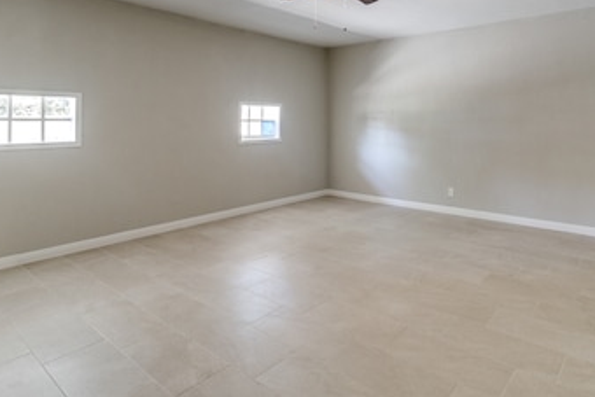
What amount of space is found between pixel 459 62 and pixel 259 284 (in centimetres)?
414

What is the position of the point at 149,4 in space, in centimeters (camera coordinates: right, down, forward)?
(-175, -238, 442)

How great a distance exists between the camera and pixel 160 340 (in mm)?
2752

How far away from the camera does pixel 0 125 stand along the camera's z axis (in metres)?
3.92

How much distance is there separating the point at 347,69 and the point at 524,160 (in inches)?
131

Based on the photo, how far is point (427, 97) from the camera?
5.55 m

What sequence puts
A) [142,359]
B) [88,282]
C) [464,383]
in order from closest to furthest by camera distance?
[464,383] < [142,359] < [88,282]

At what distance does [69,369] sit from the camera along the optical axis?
2510mm

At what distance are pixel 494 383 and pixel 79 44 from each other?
4.79m

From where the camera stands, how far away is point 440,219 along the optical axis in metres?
5.39

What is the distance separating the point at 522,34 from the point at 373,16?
201 centimetres

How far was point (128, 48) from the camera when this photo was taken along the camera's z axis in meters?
4.50

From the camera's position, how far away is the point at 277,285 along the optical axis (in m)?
3.46

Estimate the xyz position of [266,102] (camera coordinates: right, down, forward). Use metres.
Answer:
(-0.45, -1.62, 6.05)

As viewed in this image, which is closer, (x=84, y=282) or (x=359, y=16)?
(x=84, y=282)

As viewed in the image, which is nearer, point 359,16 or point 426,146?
point 359,16

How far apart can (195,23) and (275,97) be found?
1.70 meters

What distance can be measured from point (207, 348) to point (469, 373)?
1553 millimetres

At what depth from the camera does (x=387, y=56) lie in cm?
594

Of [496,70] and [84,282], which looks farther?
[496,70]

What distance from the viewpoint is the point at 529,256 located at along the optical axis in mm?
3862

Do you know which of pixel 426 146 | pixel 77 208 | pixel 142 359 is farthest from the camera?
pixel 426 146

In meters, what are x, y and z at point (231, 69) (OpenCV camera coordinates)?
(-0.94, -1.97, 5.50)
